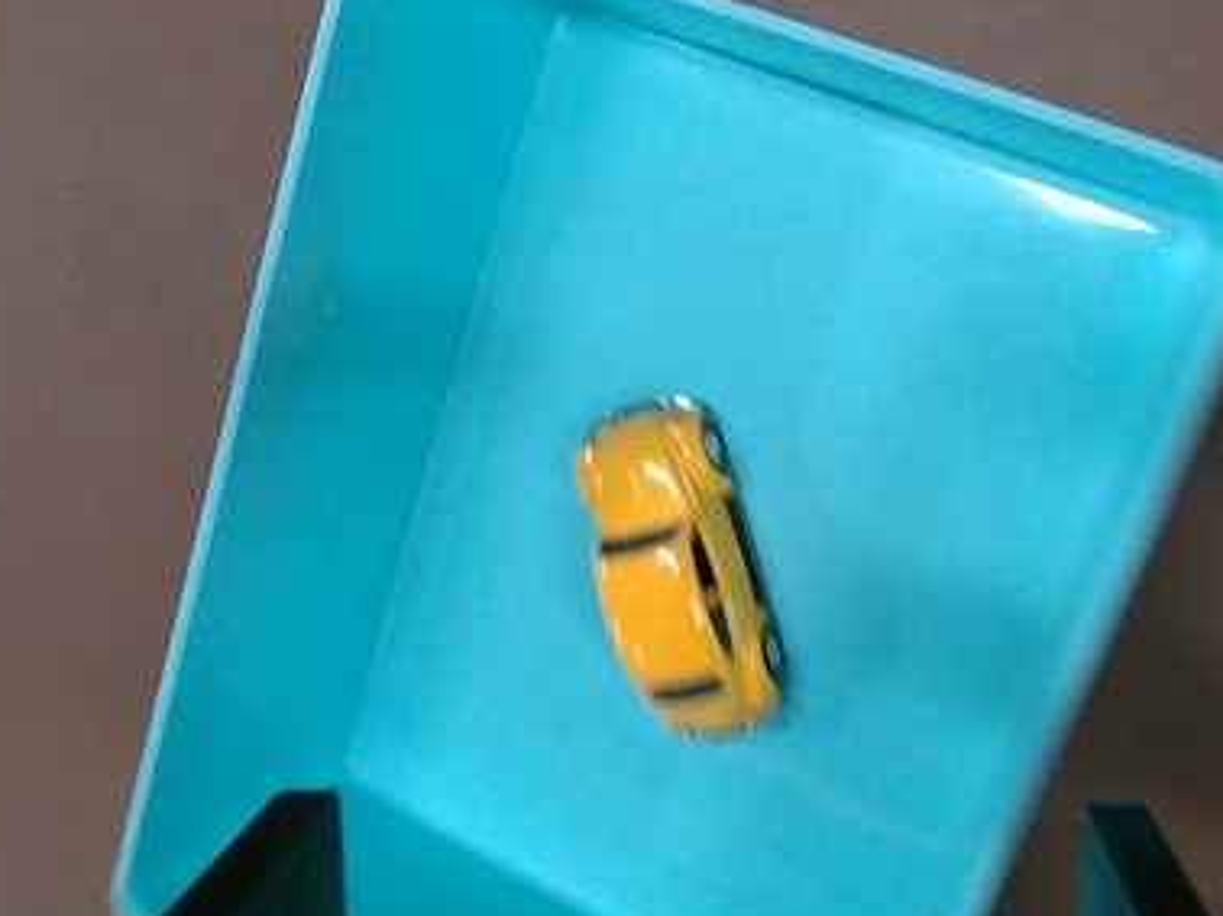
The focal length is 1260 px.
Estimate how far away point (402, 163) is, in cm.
37.5
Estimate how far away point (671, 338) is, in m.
0.417
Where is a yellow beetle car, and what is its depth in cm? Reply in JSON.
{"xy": [677, 587], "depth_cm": 38.3}
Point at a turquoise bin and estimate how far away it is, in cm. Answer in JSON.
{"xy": [583, 182], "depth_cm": 41.9}
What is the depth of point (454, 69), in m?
0.378
